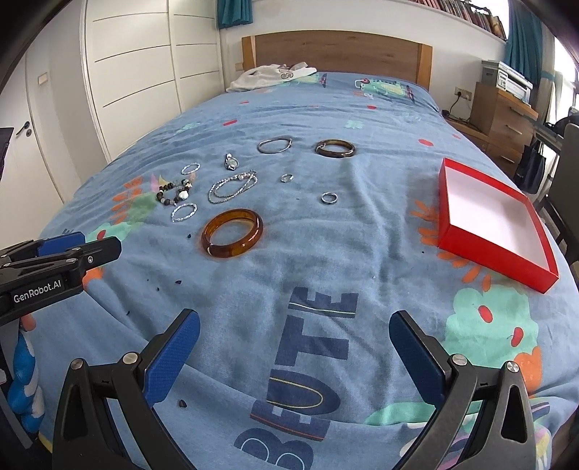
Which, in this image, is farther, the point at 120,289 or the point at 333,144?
the point at 333,144

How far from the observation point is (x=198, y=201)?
1.011ft

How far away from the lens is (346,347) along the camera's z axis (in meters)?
0.17

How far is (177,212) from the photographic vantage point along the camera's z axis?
0.967ft

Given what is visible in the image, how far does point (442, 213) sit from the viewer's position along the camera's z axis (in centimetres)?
24.6

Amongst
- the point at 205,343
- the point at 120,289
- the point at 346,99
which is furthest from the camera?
the point at 346,99

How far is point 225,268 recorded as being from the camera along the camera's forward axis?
0.723ft

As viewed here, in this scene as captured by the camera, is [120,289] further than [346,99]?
No

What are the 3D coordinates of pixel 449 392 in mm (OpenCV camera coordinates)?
(47, 45, 45)

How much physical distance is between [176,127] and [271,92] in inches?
23.62

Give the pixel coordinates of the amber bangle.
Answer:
(232, 233)

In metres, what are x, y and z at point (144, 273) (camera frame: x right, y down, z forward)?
(-0.176, 0.031, 0.217)

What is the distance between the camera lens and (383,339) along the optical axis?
0.536 ft

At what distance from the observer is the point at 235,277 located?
211mm

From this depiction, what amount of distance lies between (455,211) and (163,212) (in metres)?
0.44

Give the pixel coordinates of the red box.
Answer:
[492,217]

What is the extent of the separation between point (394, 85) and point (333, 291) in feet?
4.89

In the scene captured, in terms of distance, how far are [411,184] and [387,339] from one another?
0.836 feet

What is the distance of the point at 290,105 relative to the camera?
695mm

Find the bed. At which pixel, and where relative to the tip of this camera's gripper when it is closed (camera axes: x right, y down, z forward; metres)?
[326,274], offset (0.029, -0.010, 0.081)
